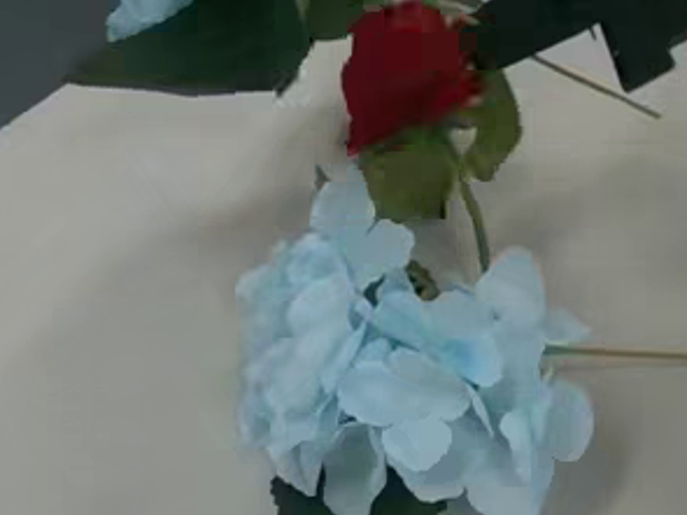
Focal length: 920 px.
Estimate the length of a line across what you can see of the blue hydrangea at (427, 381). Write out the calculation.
Real size ≈ 16.0 cm
Edges: (239, 292), (580, 454)
Apparent size = √((580 − 239)² + (454 − 292)²) = 378 px
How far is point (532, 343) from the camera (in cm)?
34.4
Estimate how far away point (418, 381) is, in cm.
33.9
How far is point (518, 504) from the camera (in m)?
0.344
